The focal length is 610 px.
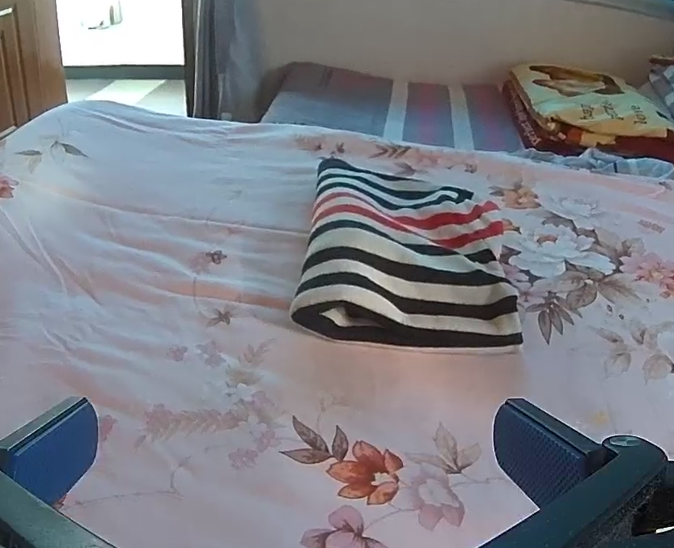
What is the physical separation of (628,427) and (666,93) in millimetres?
1740

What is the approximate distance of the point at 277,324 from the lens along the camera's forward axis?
22.25 inches

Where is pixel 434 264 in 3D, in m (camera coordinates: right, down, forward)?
(0.095, -0.009, 0.581)

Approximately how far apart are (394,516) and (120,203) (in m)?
0.513

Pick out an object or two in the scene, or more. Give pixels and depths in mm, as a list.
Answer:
- floral sheet (104, 265): 616 mm

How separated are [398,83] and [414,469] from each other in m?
1.880

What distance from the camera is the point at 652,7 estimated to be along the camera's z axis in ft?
6.437

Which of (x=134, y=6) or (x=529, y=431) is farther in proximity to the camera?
(x=134, y=6)

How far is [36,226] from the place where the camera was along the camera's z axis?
0.649 m

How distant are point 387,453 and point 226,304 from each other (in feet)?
0.745

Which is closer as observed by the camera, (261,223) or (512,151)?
(261,223)

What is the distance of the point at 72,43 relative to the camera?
3489 mm

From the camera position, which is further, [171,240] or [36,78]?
[36,78]

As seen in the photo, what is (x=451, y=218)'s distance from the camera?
665 mm

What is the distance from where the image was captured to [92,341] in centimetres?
52.2

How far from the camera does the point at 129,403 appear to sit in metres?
0.467

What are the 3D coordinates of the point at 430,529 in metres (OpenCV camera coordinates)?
(0.067, 0.178, 0.393)

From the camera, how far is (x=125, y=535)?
14.54 inches
